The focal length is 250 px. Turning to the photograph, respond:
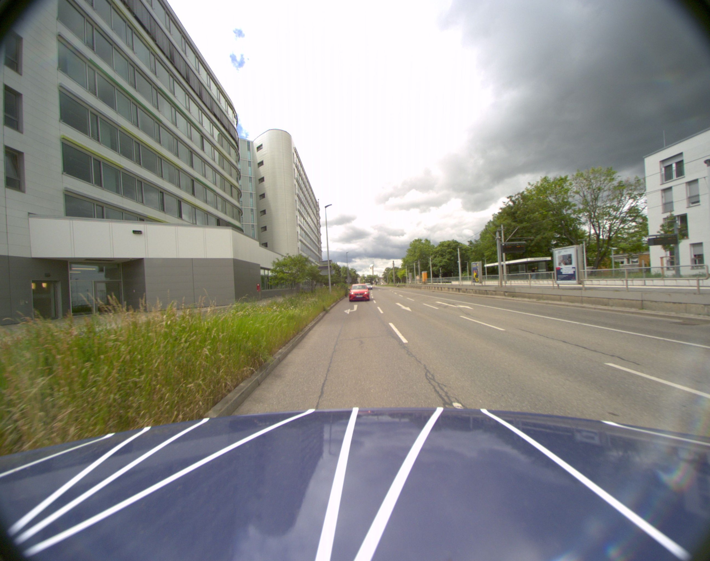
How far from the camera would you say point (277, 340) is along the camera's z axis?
5415 mm

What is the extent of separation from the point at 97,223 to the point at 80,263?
3258 mm

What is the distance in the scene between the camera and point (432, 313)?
13.3m

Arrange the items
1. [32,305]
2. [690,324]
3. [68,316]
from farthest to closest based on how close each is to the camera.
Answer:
1. [68,316]
2. [32,305]
3. [690,324]

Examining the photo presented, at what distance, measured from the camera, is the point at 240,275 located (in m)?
20.1

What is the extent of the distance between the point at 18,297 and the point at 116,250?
4.61 metres

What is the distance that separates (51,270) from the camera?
14.7 metres

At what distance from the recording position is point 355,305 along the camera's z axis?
58.3 feet

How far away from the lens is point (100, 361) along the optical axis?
2372 millimetres

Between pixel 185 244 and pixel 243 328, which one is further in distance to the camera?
pixel 185 244

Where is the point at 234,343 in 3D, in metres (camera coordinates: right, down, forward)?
(-2.01, 0.99, 4.11)

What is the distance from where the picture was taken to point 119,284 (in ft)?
57.9

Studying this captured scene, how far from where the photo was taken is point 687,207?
24373 mm

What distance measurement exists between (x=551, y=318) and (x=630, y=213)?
151ft

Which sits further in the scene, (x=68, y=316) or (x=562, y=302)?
(x=68, y=316)

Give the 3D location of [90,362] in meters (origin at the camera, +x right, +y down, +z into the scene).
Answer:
(-2.55, 0.76, 2.39)

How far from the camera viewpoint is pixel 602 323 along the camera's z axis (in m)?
9.04

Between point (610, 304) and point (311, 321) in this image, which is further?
point (610, 304)

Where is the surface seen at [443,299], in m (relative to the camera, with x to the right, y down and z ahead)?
(8.01, 1.46, 22.79)

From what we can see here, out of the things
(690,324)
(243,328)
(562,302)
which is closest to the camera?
(243,328)

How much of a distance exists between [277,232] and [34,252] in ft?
115

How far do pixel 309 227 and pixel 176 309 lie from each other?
52.2 m

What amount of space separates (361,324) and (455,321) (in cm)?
396
